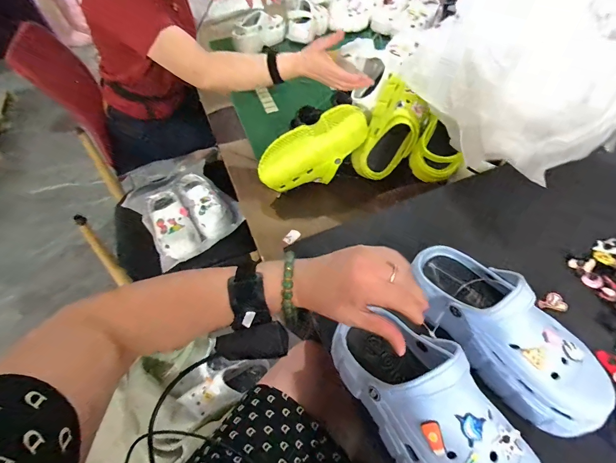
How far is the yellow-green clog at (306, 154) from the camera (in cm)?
76.0
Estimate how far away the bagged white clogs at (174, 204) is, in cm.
103.4
